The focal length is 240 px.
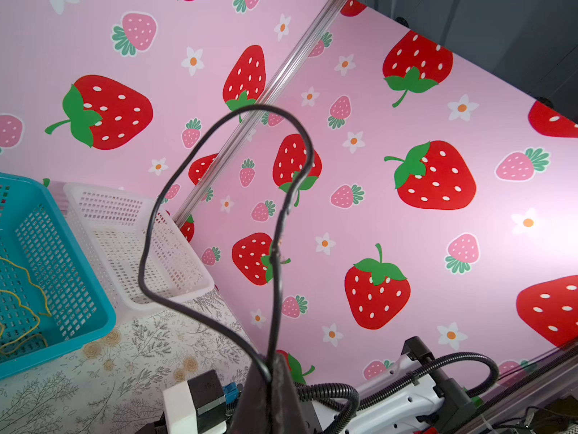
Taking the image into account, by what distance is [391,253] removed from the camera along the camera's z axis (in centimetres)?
69.9

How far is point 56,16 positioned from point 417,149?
0.81 metres

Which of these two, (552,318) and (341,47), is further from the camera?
(341,47)

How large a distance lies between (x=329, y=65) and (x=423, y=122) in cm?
33.3

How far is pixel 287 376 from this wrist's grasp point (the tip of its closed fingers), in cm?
1.7

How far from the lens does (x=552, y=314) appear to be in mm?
590

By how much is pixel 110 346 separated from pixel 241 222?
1.694 feet

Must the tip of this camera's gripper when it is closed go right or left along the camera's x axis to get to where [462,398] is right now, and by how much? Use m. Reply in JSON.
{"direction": "right", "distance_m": 0.233}

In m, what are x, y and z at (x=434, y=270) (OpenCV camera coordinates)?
(0.376, 0.134, 0.663)

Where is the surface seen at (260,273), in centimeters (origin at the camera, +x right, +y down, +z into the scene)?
(-10.4, 18.5, 82.7)

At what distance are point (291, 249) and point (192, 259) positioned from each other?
1.018ft

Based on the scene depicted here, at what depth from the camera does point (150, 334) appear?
511 mm

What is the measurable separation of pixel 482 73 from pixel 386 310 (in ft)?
2.01

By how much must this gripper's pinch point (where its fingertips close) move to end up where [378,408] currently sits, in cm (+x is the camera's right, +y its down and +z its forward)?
(12.8, 18.6, 23.6)

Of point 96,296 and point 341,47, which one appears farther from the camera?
point 341,47

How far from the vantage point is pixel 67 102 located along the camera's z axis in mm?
474

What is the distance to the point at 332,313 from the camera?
2.425 feet

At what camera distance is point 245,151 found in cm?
88.9

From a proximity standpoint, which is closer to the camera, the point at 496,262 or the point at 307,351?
the point at 496,262

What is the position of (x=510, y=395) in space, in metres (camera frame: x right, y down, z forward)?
(0.507, 0.383, 0.584)

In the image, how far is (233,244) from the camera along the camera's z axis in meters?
0.87

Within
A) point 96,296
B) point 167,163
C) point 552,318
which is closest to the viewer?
point 96,296

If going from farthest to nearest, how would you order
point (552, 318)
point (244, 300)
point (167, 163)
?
point (244, 300)
point (167, 163)
point (552, 318)

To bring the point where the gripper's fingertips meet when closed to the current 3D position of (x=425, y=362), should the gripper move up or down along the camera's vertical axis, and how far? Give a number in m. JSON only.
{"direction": "down", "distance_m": 0.141}

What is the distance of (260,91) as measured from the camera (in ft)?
2.78

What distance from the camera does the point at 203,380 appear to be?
0.660 ft

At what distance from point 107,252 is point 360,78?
0.84 meters
